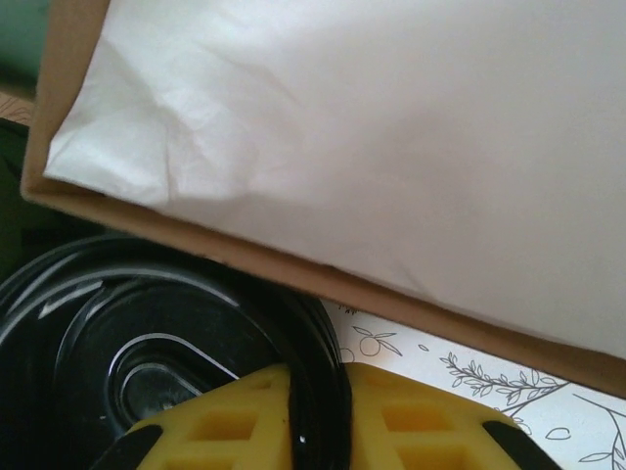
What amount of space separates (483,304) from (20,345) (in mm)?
106

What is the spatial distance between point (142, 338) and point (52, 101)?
5.8cm

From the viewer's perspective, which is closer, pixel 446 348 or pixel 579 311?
pixel 579 311

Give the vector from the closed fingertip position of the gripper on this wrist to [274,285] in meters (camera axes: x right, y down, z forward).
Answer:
(-0.011, -0.024, -0.003)

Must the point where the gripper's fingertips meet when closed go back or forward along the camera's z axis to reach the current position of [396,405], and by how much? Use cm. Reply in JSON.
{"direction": "back", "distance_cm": 2.3}

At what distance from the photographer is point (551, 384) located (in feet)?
0.382

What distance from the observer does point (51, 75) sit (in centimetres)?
7.7

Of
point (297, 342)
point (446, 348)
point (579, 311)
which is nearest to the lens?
point (579, 311)

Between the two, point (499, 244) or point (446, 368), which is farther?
point (446, 368)

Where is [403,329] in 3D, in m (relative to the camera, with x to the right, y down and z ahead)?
(0.028, 0.031, 0.123)

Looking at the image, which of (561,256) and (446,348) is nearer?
(561,256)

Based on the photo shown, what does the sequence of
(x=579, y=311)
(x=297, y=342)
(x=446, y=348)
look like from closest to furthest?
1. (x=579, y=311)
2. (x=297, y=342)
3. (x=446, y=348)

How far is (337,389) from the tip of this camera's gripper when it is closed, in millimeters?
7

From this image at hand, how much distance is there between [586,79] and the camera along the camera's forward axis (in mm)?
72

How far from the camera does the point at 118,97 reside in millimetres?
81

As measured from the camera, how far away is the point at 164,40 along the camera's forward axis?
80 millimetres

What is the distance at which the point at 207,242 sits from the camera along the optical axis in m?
0.078

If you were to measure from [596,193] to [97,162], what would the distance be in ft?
0.316

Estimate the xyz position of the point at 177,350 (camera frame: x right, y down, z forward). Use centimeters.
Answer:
(-3.5, 3.0, 9.7)

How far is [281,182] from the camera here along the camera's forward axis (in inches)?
3.16

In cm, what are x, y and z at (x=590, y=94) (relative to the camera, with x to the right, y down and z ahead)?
(5.2, -2.7, 7.2)

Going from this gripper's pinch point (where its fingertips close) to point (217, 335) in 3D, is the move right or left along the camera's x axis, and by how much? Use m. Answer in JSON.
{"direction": "left", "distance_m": 0.026}

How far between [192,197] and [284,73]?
0.104 feet

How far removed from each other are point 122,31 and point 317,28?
43mm

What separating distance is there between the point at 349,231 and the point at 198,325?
0.047 metres

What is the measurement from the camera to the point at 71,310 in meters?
0.096

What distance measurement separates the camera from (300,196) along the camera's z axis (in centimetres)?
8.0
